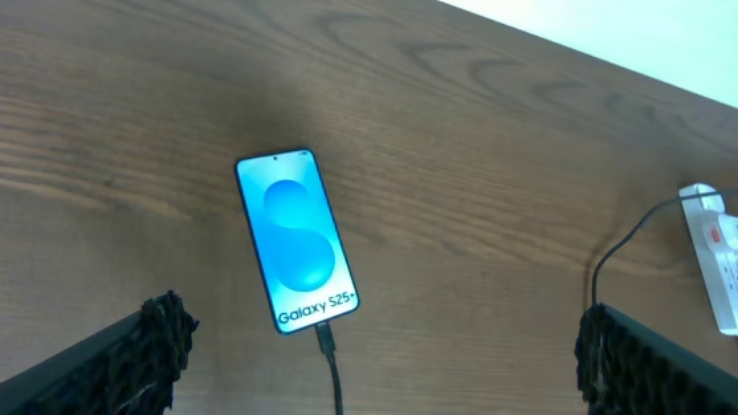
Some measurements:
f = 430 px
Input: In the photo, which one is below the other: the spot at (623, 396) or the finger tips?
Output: The spot at (623, 396)
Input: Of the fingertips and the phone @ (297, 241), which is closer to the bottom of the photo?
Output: The fingertips
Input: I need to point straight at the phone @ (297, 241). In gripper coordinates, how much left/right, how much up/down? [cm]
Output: 7.5 centimetres to the left, 14.4 centimetres down
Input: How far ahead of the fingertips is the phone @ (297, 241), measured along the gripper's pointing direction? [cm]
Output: Roughly 24.0 centimetres
